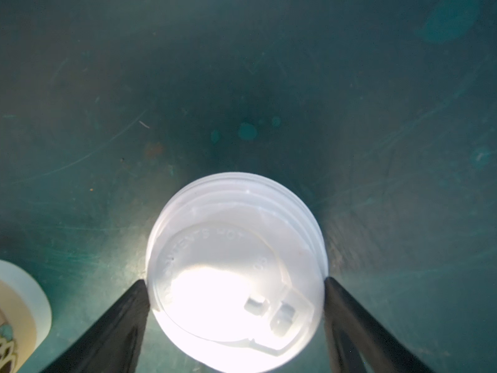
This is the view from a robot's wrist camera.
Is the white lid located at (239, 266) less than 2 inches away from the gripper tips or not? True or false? True.
